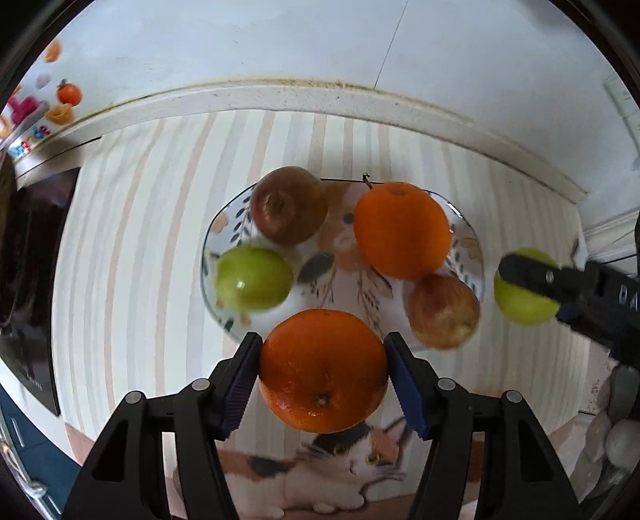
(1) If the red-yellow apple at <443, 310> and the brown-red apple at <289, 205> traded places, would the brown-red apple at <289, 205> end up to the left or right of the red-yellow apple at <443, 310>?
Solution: right
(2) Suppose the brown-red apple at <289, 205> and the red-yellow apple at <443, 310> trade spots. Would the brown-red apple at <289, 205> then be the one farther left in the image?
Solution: no
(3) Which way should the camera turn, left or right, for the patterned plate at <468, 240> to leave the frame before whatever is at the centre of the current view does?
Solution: left
